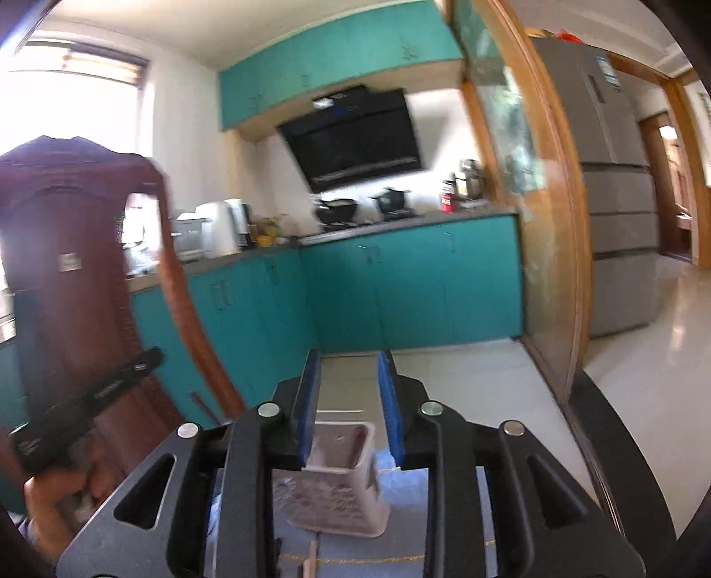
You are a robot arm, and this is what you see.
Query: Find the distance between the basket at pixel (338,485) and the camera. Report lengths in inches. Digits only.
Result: 9
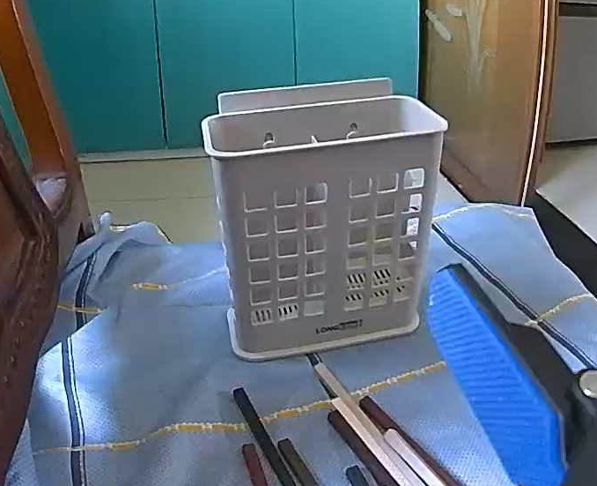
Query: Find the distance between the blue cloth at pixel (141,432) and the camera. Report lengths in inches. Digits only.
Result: 12
